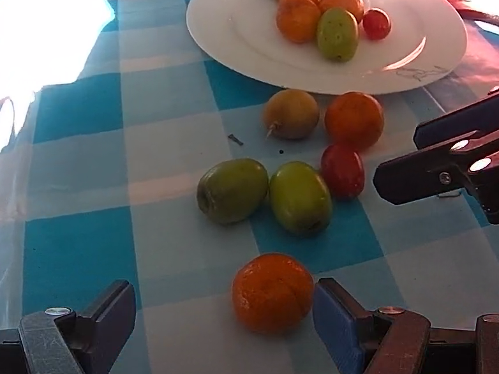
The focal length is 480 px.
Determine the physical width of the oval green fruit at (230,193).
Around 1.4 in, I'd say.

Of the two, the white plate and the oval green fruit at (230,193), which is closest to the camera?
It's the oval green fruit.

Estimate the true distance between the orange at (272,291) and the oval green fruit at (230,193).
roughly 2.1 in

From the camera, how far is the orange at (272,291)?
Around 7.0 in.

